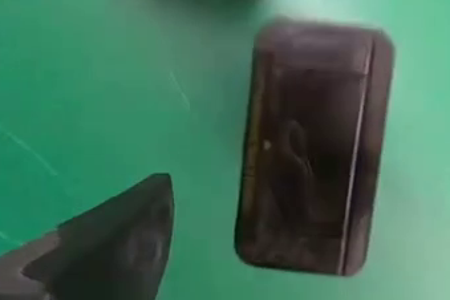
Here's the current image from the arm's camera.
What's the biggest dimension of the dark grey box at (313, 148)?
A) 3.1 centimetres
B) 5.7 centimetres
B
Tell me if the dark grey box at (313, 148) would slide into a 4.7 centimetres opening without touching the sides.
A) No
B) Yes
B
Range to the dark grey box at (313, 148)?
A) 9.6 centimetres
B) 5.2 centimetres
A
